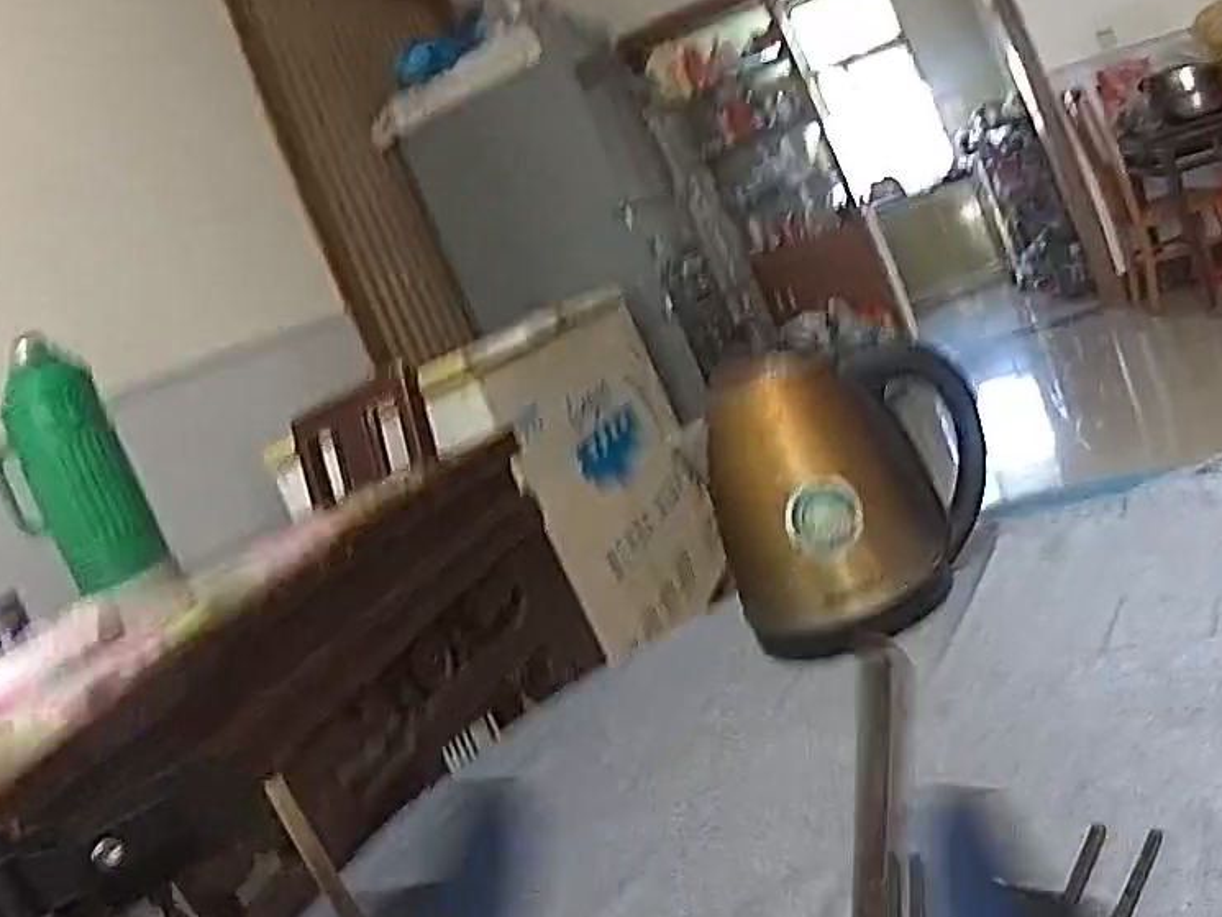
Which half of the frame is the worse place to drop a tool that must not touch the kettle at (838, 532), left or right? Return JSON. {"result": "right"}
After flipping this image so left swaps with right, is the kettle on the right or left? Return JSON. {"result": "left"}
